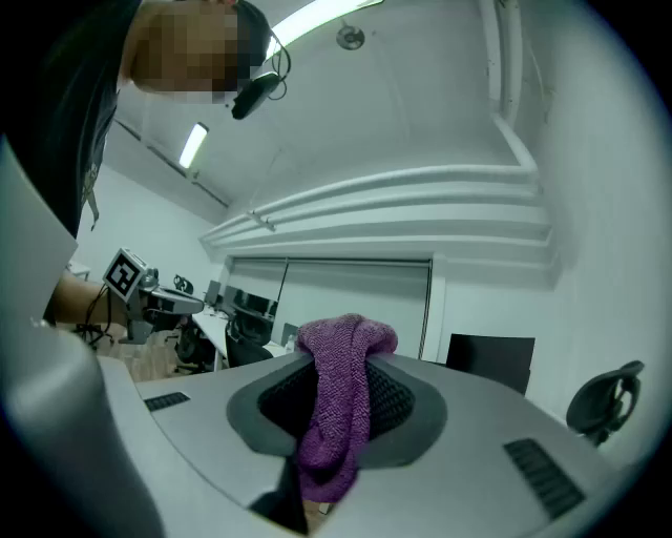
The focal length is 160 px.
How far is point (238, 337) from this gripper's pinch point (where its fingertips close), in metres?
0.836

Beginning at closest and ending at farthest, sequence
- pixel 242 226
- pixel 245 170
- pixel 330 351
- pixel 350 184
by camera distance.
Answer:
pixel 330 351 < pixel 350 184 < pixel 242 226 < pixel 245 170

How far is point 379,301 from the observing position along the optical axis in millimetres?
1416

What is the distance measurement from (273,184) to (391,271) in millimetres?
2708

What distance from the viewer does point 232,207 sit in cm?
333.1

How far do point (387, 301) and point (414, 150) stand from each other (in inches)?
66.07

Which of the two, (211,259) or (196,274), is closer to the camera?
(196,274)

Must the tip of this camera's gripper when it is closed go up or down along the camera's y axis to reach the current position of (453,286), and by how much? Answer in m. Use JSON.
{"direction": "down", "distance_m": 0.072}

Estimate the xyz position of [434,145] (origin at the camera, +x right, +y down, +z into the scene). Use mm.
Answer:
(1052, -1377, 1348)

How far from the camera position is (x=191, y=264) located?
105.91 inches

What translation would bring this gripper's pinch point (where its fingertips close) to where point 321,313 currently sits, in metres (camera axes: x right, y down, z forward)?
(-0.185, 0.427, 1.553)

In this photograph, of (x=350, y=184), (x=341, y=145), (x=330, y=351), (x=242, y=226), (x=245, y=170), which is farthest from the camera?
(x=245, y=170)

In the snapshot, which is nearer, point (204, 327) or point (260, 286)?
point (204, 327)

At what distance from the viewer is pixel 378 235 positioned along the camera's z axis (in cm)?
141.6

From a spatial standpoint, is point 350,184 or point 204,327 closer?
point 350,184

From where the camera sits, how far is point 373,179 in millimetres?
888

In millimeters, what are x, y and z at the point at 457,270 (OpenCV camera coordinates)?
(865, 12, 1014)

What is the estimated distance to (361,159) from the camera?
1.787 meters

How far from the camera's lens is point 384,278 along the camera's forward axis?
145.4 cm

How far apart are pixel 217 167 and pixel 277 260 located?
8.370 feet

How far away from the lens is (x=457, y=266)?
102.1 centimetres

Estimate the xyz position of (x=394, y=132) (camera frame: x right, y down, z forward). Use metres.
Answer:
(0.662, -1.652, 1.521)

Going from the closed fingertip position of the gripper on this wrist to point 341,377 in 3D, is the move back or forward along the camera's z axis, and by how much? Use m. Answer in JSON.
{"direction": "back", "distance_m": 0.027}

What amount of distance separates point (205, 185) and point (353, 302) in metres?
4.442

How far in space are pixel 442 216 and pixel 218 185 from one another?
14.527 feet

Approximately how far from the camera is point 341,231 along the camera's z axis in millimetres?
1556
